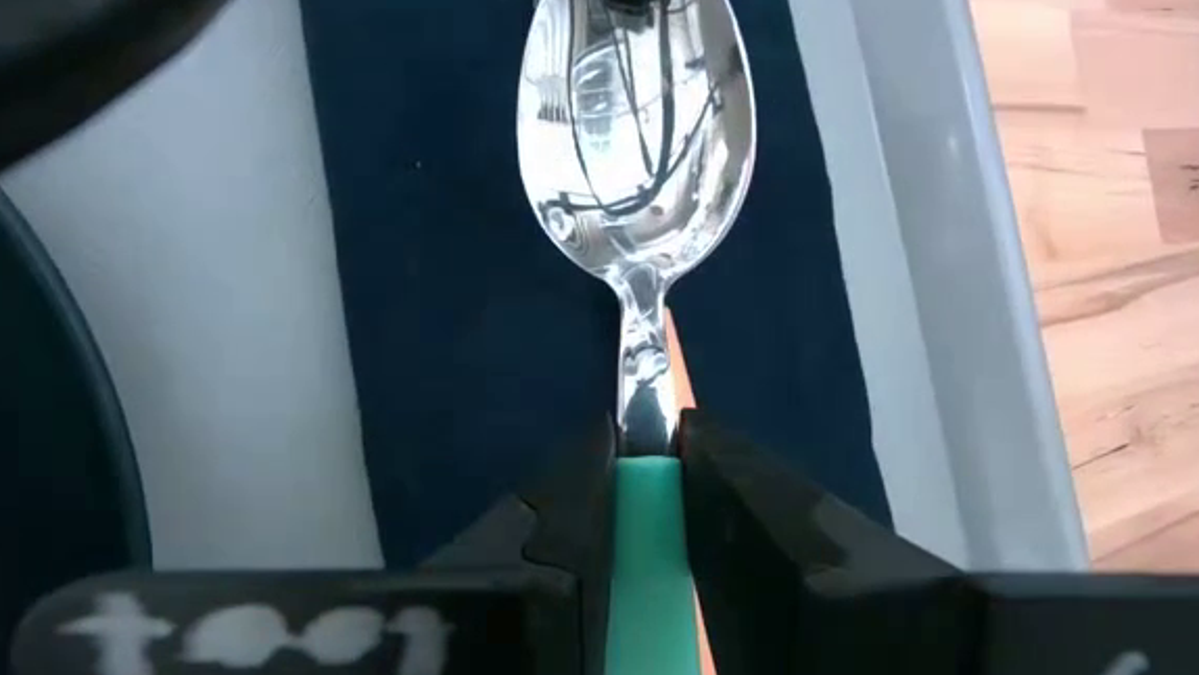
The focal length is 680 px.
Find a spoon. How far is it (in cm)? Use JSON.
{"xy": [636, 95], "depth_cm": 11.4}
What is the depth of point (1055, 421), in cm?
18.1
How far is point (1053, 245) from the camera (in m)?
0.23
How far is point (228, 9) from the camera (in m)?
0.13
